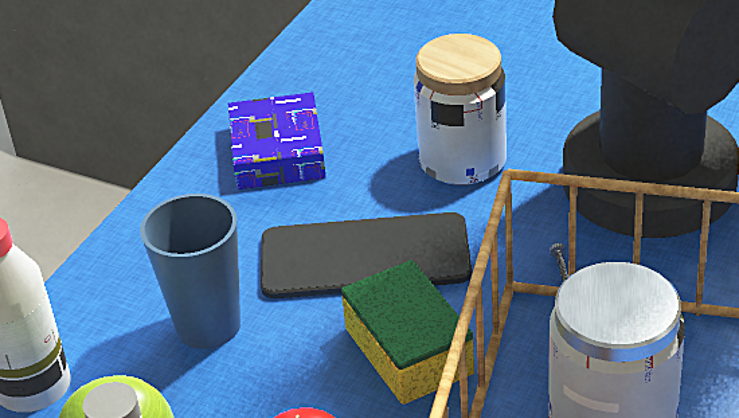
Operator: Let me check the distance from the point at column 649, row 299 to the sponge seen at column 403, row 329. Measure in millimetres. No need to be exact.
Robot: Close to 185 mm.
Operator: Depth of the box seen at column 276, row 140 from the viewer? Measure in millimetres. No need to be exact.
Robot: Close to 1238 mm.
Operator: Depth reading at the sponge seen at column 403, row 329? Measure in millimetres. No need to be exact.
Robot: Depth: 1043 mm.
Operator: How far is the point at column 157, row 403 from me, looking through this camera? Measure in millimetres. No need to be exact.
Robot: Roughly 985 mm from the viewpoint.
Operator: Find the distance between the point at column 464, row 329 and the camera. Measure in millimetres. No need to be exact.
Robot: 936 mm, roughly.
Operator: How far off is the phone seen at column 362, row 253 from the box seen at column 276, row 140? Measure in millimetres. No need to be exact.
Robot: Roughly 140 mm in a straight line.
Operator: Can you tell how far the phone seen at column 362, row 253 is from the camera? Measure in millimetres. No need to be exact.
Robot: Depth: 1154 mm.
